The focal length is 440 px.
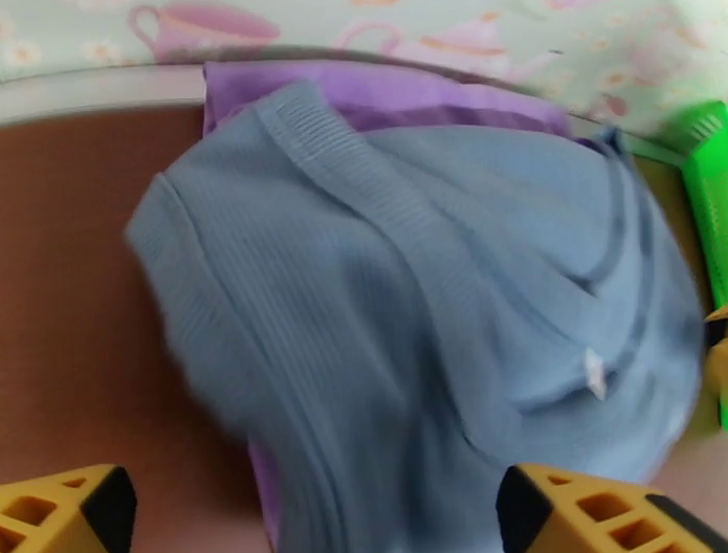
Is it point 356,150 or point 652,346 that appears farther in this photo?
point 652,346

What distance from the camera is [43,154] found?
0.119 metres

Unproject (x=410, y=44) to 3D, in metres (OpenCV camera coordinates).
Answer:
(0.025, -0.114, 0.195)

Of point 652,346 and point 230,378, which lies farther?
point 652,346

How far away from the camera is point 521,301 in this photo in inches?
4.61

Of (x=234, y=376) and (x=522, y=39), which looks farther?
(x=522, y=39)

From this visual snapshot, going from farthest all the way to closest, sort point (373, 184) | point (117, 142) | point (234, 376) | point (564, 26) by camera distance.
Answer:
point (564, 26)
point (117, 142)
point (373, 184)
point (234, 376)

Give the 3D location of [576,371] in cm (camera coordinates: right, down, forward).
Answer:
(7.0, 3.1, 12.9)

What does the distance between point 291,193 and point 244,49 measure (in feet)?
0.379

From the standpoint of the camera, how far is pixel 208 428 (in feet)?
0.418

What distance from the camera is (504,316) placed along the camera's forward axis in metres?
0.112

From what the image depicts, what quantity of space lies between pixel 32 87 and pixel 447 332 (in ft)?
0.586

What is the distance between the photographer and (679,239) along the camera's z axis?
32.2cm

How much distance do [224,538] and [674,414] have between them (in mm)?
201

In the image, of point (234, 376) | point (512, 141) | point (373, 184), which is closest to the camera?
point (234, 376)

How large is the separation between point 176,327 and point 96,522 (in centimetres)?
4.5

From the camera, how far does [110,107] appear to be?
0.137 metres

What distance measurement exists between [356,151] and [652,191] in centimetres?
32.9

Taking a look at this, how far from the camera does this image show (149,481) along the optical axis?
0.114 m

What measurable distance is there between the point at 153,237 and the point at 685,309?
236 millimetres

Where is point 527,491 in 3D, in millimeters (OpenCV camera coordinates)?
(34, 43, 76)

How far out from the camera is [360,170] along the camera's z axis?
10.4 centimetres

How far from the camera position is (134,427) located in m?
0.117
